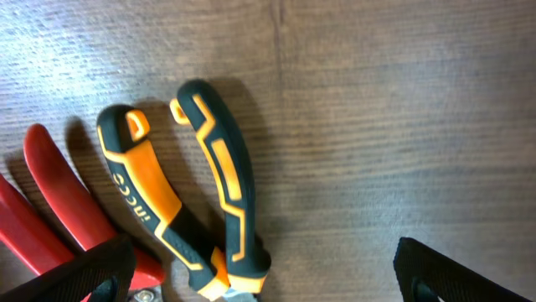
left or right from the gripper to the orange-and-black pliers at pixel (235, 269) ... left
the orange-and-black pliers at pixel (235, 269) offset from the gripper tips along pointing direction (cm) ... 2.0
